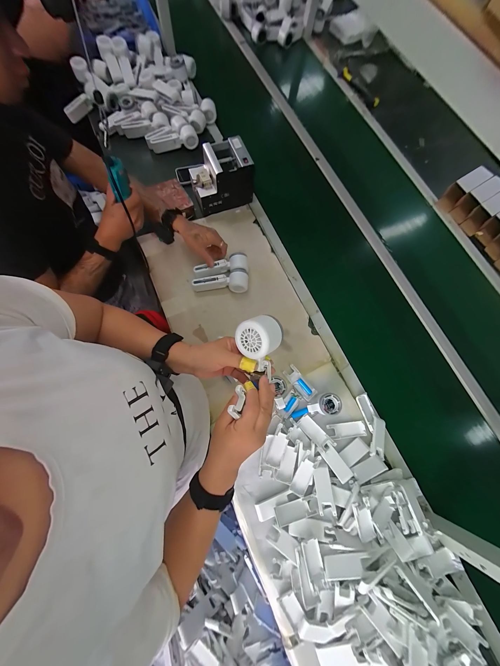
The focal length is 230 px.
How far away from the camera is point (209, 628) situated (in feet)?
1.674

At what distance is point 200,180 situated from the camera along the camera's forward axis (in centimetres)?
69.4

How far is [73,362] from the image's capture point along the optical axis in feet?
0.737

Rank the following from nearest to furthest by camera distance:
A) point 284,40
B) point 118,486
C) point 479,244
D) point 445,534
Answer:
point 118,486, point 445,534, point 479,244, point 284,40

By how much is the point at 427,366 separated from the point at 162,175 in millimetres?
1208

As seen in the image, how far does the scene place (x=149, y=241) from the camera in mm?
719

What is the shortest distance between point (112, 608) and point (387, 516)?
58.5 cm

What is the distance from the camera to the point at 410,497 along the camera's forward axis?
55.3 cm

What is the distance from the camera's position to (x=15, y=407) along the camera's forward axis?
0.565 feet

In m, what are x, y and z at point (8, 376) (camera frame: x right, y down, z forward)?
(-0.190, 0.034, 0.177)

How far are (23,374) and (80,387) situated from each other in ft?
0.140

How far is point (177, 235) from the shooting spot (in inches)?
27.92

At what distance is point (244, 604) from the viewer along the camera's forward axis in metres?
0.535

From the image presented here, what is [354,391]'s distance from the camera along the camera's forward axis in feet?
2.105

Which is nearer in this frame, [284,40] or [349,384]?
[349,384]

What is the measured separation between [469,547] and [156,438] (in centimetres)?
65.6

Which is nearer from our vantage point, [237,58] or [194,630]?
[194,630]

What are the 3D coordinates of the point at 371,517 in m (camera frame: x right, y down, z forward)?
(0.272, 0.414, 0.507)

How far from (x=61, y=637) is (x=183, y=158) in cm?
109.9

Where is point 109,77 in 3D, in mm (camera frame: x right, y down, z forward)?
(-490, -897, 790)

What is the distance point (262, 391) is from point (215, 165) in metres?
0.681

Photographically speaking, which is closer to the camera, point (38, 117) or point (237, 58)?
point (38, 117)

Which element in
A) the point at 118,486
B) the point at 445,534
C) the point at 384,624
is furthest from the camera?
the point at 445,534
